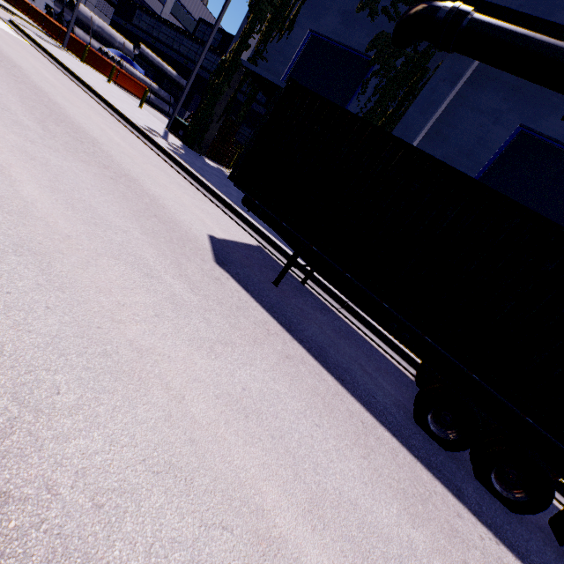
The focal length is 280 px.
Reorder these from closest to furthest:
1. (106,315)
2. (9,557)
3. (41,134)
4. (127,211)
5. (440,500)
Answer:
(9,557) < (106,315) < (440,500) < (127,211) < (41,134)

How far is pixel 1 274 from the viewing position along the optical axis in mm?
2348

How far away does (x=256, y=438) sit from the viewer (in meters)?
2.52

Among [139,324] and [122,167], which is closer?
[139,324]

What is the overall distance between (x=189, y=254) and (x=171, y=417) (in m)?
3.17

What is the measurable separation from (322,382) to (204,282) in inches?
90.3

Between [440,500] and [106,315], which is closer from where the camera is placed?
[106,315]

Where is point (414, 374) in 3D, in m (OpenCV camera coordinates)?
(3.14, 2.18, 6.68)

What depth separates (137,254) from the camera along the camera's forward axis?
3871mm

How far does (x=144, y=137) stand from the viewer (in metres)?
11.2

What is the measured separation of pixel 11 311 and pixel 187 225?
13.6 ft

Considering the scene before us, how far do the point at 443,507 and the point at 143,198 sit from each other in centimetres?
688

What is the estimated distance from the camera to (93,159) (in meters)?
5.92

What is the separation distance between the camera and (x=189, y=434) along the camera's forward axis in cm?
217

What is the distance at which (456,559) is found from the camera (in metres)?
2.74

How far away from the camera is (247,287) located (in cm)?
518

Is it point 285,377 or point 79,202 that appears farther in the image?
point 79,202

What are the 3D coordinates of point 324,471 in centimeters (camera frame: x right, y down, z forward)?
(41, 179, 268)

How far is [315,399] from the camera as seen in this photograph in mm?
3551

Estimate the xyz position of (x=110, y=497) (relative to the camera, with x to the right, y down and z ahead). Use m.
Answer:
(-0.96, 1.21, 1.59)

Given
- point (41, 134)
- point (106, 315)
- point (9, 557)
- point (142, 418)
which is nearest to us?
point (9, 557)

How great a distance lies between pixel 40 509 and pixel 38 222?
9.76 feet

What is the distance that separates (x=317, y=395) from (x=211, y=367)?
1514 mm
